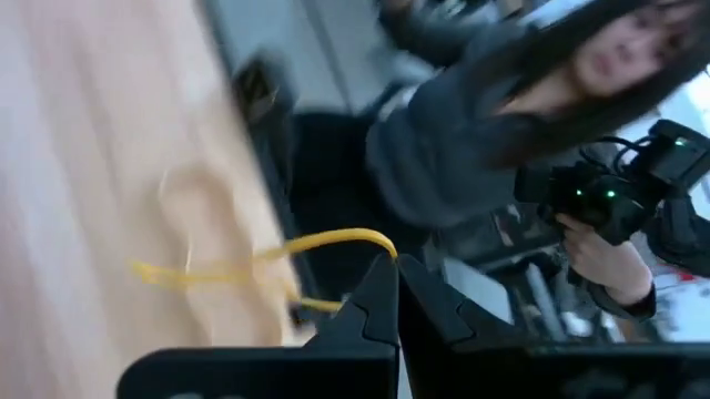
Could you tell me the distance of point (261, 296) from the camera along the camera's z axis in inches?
10.27

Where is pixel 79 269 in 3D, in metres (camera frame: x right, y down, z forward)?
(-0.146, 0.035, 0.186)

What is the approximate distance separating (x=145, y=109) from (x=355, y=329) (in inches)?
9.84

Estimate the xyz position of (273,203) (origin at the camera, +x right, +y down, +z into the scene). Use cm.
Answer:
(-7.4, 0.0, 31.3)

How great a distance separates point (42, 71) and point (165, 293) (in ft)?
0.474

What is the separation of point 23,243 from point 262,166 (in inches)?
6.75

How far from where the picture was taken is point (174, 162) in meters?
0.250

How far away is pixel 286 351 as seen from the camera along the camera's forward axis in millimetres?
36

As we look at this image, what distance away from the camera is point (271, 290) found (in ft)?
0.896

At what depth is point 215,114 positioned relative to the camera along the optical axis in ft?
0.962

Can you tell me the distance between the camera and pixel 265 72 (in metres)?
0.293

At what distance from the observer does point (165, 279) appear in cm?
21.8

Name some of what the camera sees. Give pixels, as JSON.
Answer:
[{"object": "yellow rubber band", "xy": [266, 257]}]

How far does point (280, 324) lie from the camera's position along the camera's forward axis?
10.68 inches

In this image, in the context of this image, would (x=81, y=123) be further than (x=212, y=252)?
No

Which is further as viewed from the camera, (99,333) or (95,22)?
(95,22)

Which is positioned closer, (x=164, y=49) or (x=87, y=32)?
(x=87, y=32)

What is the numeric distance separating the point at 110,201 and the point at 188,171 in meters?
0.057
